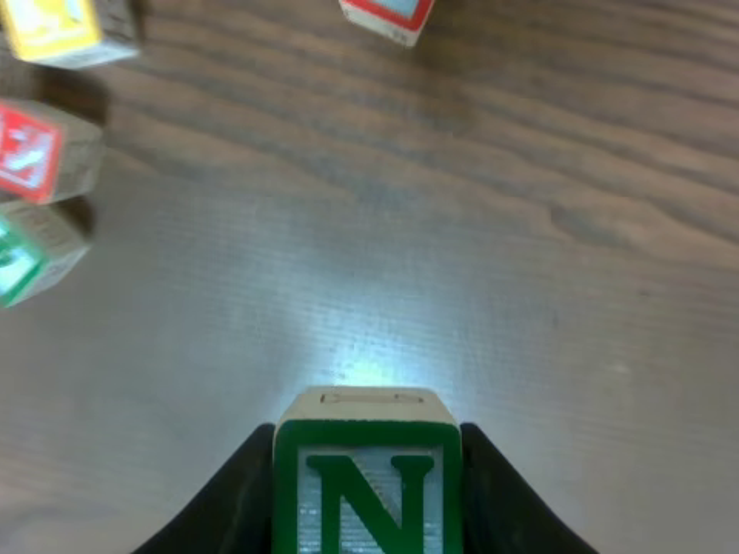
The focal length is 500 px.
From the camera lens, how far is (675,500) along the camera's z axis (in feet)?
0.80

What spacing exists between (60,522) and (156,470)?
6.9cm

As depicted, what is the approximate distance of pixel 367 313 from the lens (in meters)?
0.22

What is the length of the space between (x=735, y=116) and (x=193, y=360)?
0.809 ft

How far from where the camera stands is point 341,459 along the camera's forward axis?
0.08m

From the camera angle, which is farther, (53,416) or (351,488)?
(53,416)

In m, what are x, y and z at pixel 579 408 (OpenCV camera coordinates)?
(0.096, 0.061, 0.231)

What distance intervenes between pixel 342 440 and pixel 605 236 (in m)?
0.17

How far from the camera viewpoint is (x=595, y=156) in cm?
19.8

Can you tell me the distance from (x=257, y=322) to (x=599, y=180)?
15.6 centimetres

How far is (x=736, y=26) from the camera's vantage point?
182 mm

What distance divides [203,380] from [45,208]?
0.334 ft

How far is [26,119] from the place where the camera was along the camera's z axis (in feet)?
0.56

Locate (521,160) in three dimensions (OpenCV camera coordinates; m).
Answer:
(0.060, -0.046, 0.199)

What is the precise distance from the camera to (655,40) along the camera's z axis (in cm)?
18.5

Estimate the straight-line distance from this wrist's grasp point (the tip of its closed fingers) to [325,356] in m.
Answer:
0.14

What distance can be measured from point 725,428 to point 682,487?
3.6 centimetres

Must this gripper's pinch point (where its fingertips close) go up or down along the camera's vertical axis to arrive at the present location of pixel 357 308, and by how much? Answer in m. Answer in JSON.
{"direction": "up", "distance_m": 0.020}

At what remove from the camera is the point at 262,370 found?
0.23 meters

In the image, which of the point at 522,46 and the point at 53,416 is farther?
the point at 53,416

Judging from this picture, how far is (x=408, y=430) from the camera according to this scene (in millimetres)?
78

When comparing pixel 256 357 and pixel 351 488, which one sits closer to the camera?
pixel 351 488

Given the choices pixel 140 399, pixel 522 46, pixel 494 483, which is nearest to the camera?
pixel 494 483

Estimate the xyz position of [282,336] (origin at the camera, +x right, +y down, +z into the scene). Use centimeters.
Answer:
(-4.0, 2.7, 22.6)

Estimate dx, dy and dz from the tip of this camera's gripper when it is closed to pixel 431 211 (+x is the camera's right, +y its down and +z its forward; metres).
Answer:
(0.029, -0.061, 0.112)

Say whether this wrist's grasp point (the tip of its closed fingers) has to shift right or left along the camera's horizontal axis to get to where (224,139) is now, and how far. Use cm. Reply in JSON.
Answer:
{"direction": "left", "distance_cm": 5.6}

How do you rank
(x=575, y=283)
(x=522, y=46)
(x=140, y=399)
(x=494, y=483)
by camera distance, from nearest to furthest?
(x=494, y=483) < (x=522, y=46) < (x=575, y=283) < (x=140, y=399)
